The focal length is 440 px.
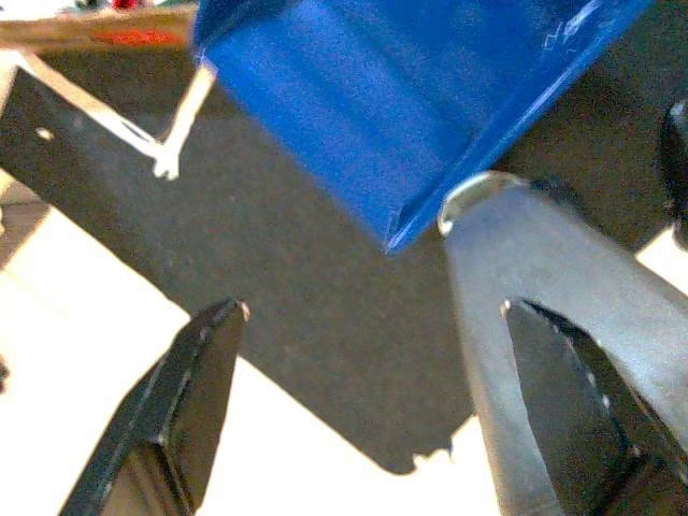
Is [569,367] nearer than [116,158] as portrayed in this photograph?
Yes

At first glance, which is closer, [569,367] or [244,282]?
[569,367]

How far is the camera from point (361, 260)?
650 millimetres

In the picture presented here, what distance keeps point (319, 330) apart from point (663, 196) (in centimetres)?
51.3

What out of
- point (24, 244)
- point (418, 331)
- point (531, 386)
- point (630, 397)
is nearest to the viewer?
point (630, 397)

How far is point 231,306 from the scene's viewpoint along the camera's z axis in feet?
0.327

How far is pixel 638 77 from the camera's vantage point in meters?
0.527

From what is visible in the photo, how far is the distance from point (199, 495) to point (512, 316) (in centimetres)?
8.2

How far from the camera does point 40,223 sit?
0.800 meters

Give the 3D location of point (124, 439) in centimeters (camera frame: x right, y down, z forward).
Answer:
(-3.3, 2.7, 6.5)

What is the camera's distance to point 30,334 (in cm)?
86.2

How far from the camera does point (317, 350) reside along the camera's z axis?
0.713 metres

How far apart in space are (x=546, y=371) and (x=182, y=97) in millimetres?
688

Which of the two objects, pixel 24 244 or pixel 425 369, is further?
pixel 24 244

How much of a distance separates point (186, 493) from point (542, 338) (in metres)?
0.077

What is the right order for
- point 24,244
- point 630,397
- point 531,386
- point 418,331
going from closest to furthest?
point 630,397 < point 531,386 < point 418,331 < point 24,244

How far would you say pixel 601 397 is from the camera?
72 millimetres

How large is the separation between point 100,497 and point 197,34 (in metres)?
0.528

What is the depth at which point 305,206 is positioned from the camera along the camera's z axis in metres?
0.648

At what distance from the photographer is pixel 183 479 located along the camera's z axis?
74 mm

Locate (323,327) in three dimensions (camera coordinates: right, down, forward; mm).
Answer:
(-35, 108, 697)

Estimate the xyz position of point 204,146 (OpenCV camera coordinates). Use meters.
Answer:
(-0.214, -0.172, 0.664)

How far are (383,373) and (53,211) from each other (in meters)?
0.650
